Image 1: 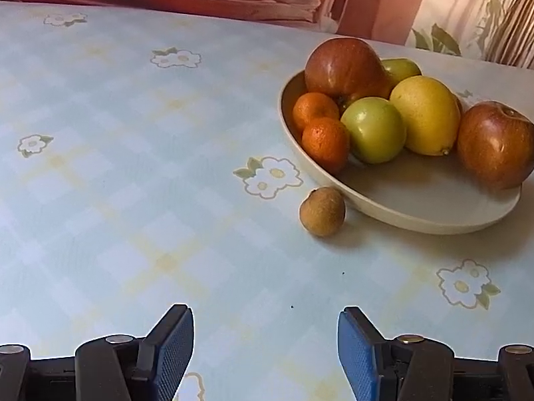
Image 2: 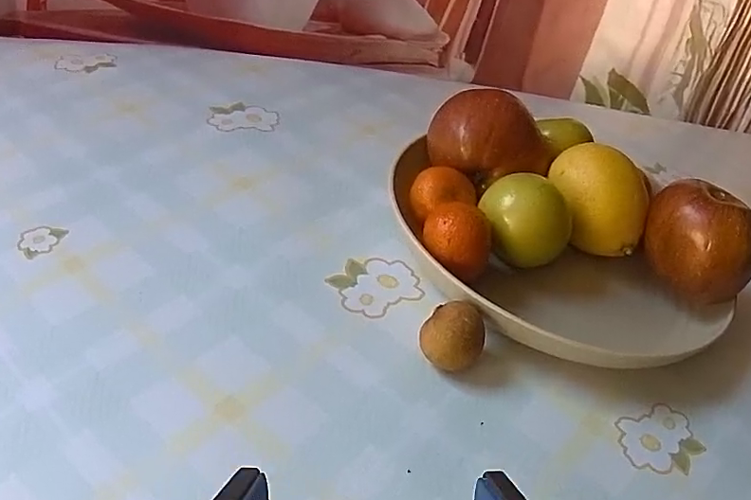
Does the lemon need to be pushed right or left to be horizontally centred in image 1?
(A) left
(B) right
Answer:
(A) left
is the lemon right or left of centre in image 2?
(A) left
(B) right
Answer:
(B) right
